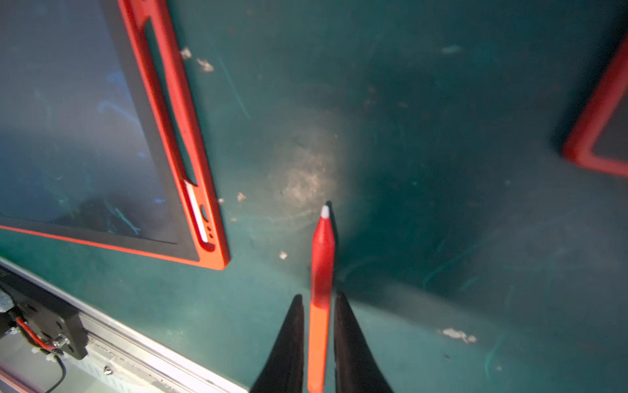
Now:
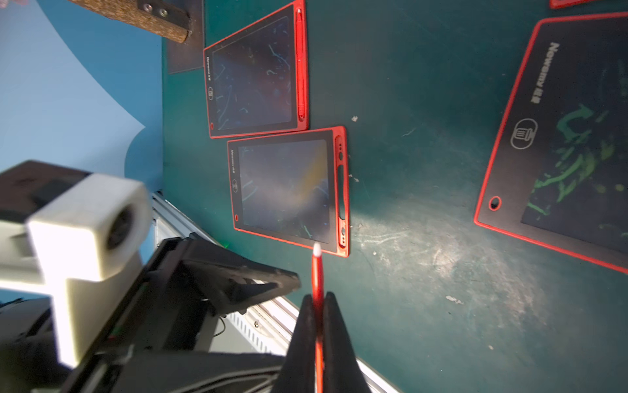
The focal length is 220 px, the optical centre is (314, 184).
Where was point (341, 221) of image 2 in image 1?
[194, 190]
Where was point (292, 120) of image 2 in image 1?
out of view
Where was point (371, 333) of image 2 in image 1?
hidden
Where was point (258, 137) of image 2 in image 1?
out of view
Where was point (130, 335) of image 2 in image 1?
moved
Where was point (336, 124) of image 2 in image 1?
out of view
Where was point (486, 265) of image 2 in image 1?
[559, 266]
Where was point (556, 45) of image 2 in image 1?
out of view
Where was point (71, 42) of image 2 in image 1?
out of view
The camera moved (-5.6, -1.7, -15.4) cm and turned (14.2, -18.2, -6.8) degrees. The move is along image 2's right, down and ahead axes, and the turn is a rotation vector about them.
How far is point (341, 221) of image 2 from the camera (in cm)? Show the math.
Match in image 1: (194, 190)
Lens distortion: small
Corrected for the turn = (194, 190) rotated by (-14.2, 18.2, 6.8) degrees = (269, 233)
Parallax in x = 269 - 341 = -72 px
Pixels from centre = 269 - 314 = -45 px
Depth = (focal length * move right - pixels from centre * move ahead) / parallax = (220 * (-5.6) - (-45) * (-15.4)) / (-72) = (-1232 - 693) / (-72) = -1925 / (-72) = 26.7 cm
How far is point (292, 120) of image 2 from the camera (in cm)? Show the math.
Match in image 1: out of view, so can't triangulate
Depth ~ 29.0 cm
